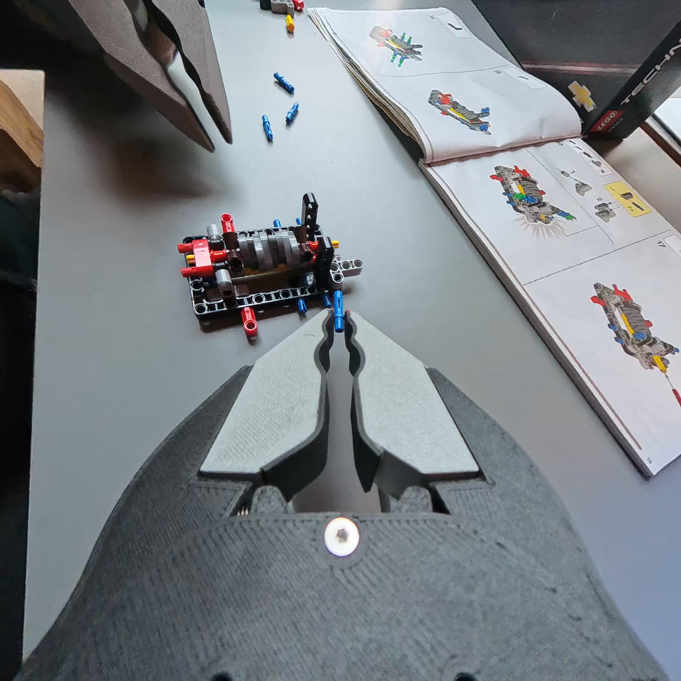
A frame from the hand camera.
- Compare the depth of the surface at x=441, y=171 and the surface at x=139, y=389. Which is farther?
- the surface at x=441, y=171
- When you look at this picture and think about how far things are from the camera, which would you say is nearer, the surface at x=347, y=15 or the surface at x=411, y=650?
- the surface at x=411, y=650
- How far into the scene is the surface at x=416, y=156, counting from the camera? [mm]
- approximately 254 mm
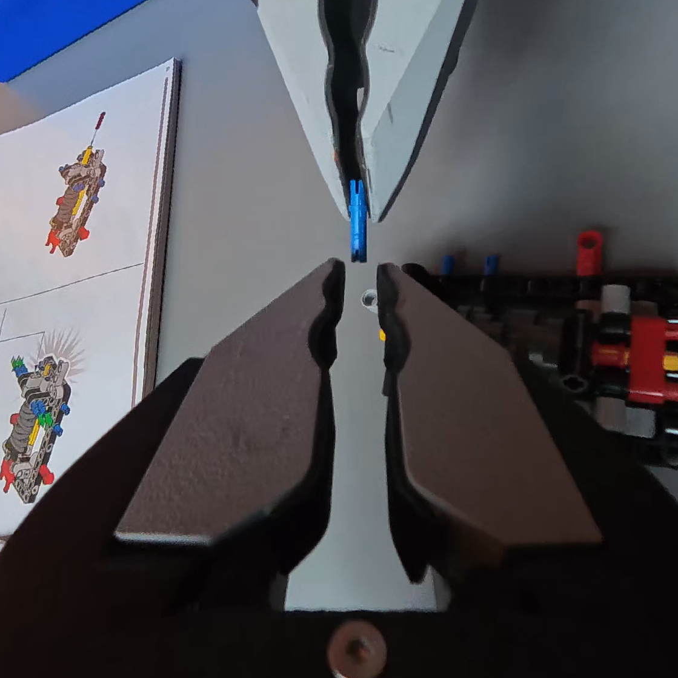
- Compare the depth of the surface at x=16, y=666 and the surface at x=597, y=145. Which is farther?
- the surface at x=597, y=145
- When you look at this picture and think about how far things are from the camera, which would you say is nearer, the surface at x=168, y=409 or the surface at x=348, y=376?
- the surface at x=168, y=409
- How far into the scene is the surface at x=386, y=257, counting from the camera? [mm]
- approximately 197 mm
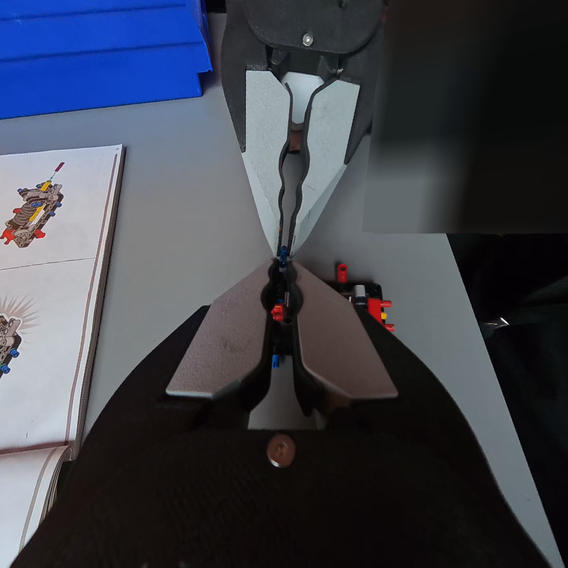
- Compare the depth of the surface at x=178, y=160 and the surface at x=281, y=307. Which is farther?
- the surface at x=178, y=160
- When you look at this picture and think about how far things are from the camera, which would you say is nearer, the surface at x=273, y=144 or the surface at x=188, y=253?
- the surface at x=273, y=144
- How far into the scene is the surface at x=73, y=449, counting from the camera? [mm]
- approximately 145 mm
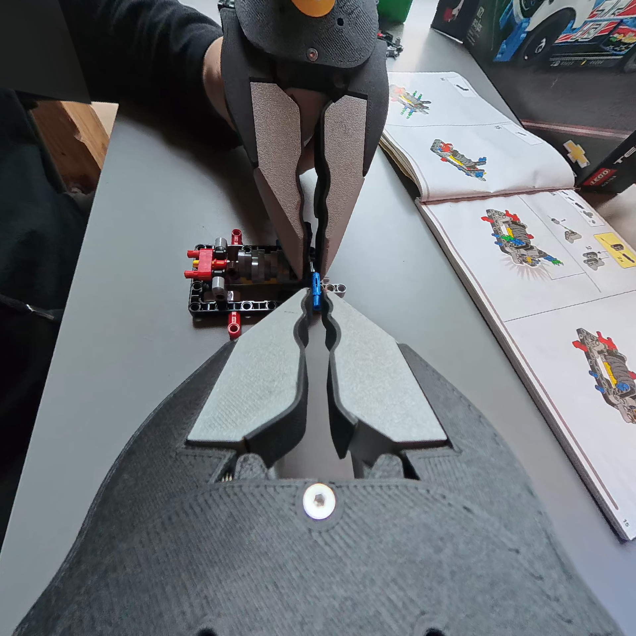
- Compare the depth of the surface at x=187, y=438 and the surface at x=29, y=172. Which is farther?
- the surface at x=29, y=172
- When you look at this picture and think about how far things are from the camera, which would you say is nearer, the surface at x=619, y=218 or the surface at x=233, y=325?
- the surface at x=233, y=325
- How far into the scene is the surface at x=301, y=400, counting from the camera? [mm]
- approximately 75 mm
